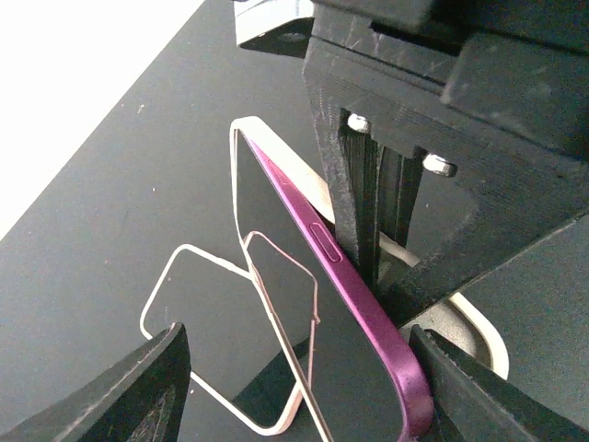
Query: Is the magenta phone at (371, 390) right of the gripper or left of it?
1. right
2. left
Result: 1.
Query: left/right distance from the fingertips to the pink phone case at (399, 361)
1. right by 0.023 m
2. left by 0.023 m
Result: 1.
